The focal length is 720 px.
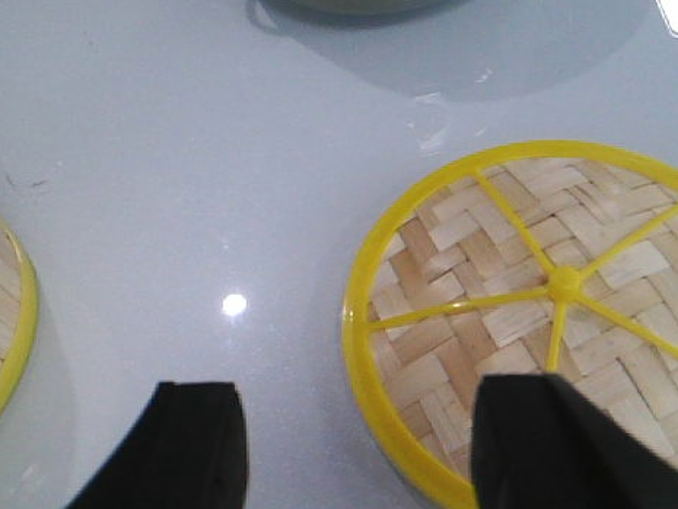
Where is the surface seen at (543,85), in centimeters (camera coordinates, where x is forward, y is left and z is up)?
(46.8, -13.3, 11.0)

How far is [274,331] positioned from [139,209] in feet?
0.435

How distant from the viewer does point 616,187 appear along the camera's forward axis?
0.385 meters

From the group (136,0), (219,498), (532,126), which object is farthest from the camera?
(136,0)

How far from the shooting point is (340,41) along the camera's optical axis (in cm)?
51.9

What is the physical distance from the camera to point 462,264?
368mm

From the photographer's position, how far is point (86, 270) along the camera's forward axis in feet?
1.456

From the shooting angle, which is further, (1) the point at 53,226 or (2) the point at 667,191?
(1) the point at 53,226

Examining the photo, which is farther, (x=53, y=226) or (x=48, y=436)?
(x=53, y=226)

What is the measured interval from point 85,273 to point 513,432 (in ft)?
1.285

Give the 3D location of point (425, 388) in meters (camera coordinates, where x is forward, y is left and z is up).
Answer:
(0.344, -0.041, -0.064)

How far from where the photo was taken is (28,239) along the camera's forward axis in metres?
0.464

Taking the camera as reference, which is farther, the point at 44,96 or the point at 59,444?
the point at 44,96

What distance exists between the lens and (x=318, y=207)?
1.453ft

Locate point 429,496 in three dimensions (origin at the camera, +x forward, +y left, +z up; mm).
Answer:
(344, -43, -115)

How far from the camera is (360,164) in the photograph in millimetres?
456

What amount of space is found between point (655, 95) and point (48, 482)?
41.6 cm

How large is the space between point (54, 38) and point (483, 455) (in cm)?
56.3

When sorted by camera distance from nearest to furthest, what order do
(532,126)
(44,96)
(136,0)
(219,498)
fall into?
(219,498) < (532,126) < (44,96) < (136,0)

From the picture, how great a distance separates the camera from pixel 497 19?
506mm

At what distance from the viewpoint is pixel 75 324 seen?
0.425m

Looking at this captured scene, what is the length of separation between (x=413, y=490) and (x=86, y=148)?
0.320 meters

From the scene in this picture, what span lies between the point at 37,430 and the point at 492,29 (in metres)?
0.385
